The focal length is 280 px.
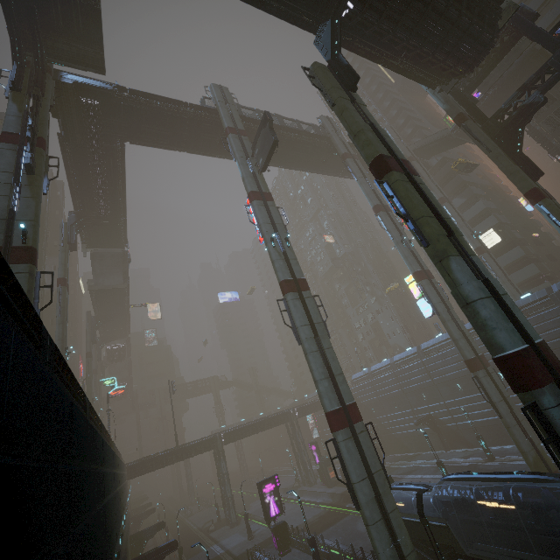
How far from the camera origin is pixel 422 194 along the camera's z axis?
1164 cm

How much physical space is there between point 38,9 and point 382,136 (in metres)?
26.5

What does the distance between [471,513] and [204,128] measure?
3836cm

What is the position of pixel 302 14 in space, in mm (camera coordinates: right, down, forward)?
(1225, -14575, 15367)

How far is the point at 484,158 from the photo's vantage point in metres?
72.6

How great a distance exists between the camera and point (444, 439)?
39375 mm

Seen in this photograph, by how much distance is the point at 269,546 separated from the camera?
28.8 meters

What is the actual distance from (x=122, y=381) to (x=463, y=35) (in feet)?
281

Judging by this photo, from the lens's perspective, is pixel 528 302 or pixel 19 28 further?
pixel 528 302

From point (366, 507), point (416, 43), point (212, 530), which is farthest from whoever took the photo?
point (212, 530)

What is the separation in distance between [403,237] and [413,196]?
20.3 metres

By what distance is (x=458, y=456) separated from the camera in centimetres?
3538

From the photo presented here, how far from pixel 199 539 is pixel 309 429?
3555cm

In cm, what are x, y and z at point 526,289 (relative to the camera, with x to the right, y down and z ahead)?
(3601, 134, 4094)

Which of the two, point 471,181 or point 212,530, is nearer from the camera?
point 212,530

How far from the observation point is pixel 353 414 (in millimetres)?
16750

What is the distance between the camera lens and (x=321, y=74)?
15234mm

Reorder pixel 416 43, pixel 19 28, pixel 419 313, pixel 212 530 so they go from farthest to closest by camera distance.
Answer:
pixel 419 313 → pixel 212 530 → pixel 19 28 → pixel 416 43

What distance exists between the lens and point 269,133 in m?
23.2

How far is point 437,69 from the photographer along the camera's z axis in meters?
20.7

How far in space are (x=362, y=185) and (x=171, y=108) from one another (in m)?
22.4

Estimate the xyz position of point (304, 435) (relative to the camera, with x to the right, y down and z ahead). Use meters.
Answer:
(6.15, 39.69, 71.56)

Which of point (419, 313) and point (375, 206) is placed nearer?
point (375, 206)
